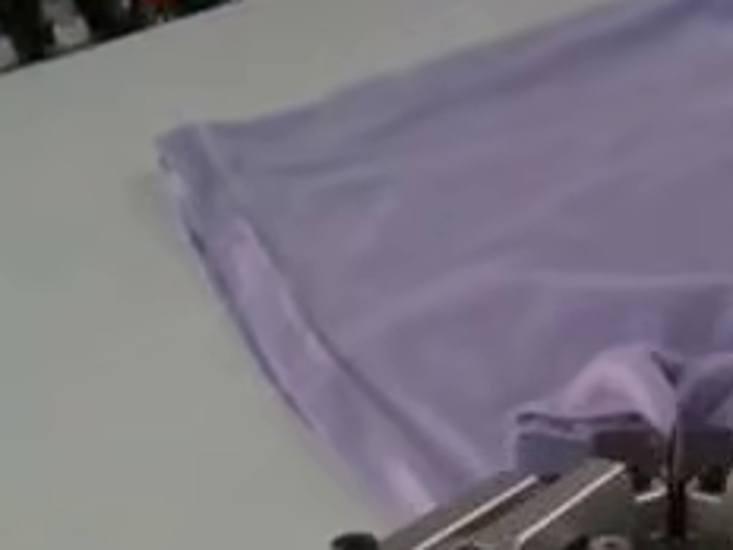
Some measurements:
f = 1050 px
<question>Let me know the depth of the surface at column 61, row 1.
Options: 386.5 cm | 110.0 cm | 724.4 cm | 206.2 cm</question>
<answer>110.0 cm</answer>
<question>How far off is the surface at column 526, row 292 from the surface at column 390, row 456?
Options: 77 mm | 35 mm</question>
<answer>77 mm</answer>
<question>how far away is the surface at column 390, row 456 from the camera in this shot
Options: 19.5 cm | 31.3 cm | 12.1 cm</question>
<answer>31.3 cm</answer>
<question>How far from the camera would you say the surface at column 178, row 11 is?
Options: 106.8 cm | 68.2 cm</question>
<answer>106.8 cm</answer>
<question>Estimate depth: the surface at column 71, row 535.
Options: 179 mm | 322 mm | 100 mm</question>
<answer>322 mm</answer>
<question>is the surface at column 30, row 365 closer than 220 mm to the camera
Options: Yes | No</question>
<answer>No</answer>
